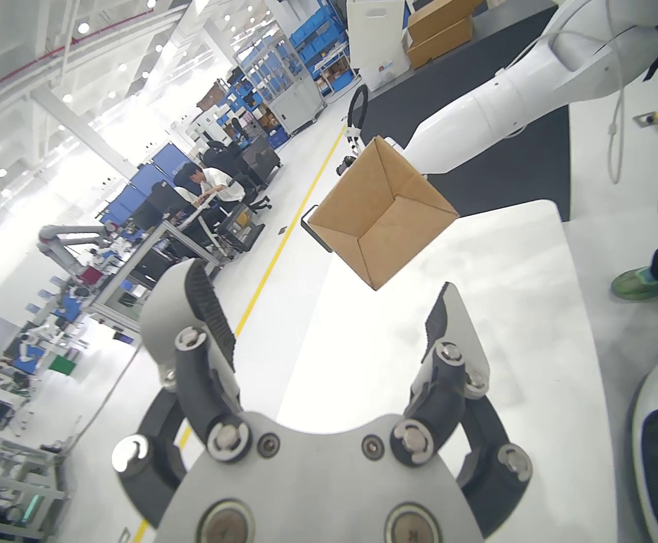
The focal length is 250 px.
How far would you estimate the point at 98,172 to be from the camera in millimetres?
5852

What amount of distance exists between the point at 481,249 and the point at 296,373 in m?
0.54

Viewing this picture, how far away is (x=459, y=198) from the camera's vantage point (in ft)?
3.79

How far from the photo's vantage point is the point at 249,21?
246.38 inches

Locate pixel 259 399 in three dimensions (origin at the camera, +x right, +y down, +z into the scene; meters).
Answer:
(-0.400, 0.818, 1.593)

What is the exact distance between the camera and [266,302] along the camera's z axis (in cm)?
219.6

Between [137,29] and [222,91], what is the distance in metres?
2.37

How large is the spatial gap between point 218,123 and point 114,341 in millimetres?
4519

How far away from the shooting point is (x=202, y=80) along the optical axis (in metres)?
6.56

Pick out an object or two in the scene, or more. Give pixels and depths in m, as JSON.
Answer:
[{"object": "carton", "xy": [382, 221], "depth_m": 0.195}]

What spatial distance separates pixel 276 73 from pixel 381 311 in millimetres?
6863

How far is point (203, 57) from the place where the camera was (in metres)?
6.42

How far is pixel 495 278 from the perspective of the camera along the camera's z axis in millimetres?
489

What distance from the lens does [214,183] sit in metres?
3.12

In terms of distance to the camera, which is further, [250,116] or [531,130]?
[250,116]

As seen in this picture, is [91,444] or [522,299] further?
[91,444]

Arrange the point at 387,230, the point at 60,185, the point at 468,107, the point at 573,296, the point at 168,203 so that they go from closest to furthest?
the point at 387,230, the point at 468,107, the point at 573,296, the point at 168,203, the point at 60,185

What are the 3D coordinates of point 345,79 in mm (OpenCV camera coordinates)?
(604, -4864, 5937)
